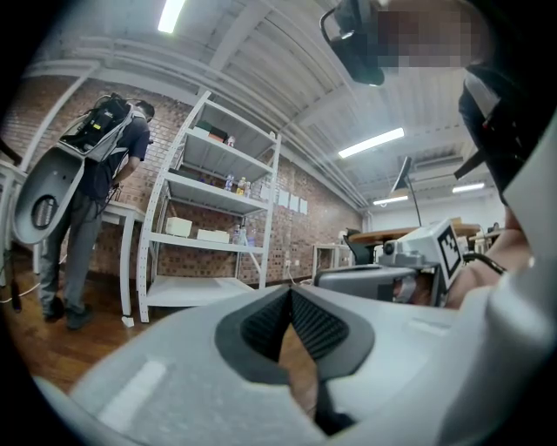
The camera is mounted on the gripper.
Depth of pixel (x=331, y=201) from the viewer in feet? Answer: 8.4
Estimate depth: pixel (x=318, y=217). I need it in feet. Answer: 7.4
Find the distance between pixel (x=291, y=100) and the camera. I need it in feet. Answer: 5.0
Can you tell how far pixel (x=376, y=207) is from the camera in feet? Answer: 13.4
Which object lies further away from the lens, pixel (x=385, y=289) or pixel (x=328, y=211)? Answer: pixel (x=328, y=211)
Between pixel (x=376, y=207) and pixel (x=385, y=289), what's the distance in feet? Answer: 17.1
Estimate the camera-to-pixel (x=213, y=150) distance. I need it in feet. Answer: 2.5
